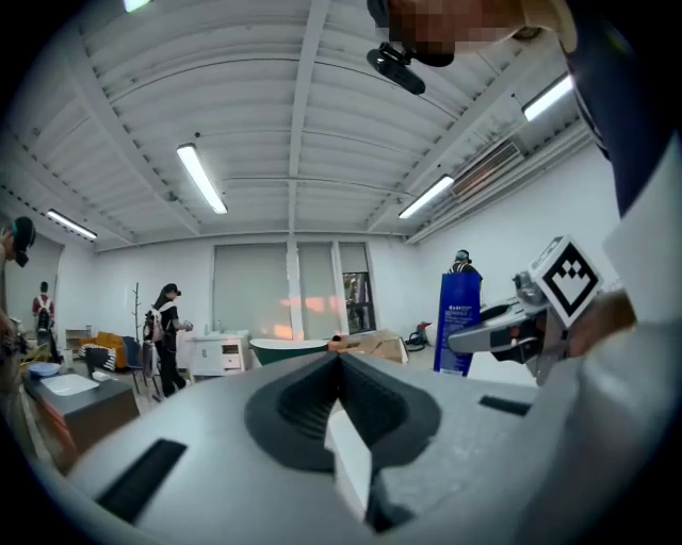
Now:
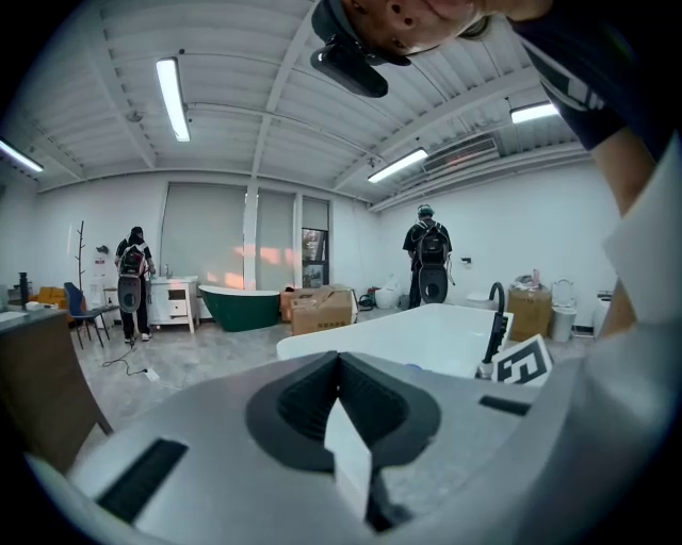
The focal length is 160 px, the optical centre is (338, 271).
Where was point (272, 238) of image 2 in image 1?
[315, 288]
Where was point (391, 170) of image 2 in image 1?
[421, 203]
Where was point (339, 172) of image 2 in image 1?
[369, 214]
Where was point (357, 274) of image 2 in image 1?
[403, 310]
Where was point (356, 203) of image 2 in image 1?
[392, 239]
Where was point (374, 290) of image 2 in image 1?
[424, 326]
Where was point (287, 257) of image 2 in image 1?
[331, 304]
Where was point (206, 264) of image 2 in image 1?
[256, 318]
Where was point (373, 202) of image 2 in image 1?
[408, 234]
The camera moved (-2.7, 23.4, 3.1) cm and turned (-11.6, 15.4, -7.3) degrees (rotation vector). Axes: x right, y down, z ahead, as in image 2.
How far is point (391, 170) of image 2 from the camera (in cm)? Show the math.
In image 1: (421, 203)
Lens distortion: too large to triangulate
Depth ≈ 242.0 cm
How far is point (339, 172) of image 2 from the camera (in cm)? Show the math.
In image 1: (369, 214)
Lens distortion: too large to triangulate
Depth ≈ 303.6 cm
